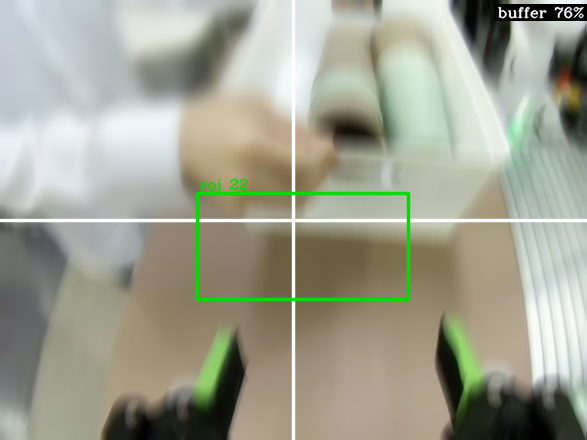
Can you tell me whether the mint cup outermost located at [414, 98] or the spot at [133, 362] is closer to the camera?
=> mint cup outermost located at [414, 98]
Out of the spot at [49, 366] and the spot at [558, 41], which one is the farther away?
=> spot at [49, 366]
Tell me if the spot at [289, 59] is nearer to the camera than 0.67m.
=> yes
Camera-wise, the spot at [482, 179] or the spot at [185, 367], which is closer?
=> spot at [482, 179]
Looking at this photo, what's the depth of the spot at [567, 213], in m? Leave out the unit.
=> 0.65
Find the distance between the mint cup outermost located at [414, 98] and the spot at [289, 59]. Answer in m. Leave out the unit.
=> 0.25
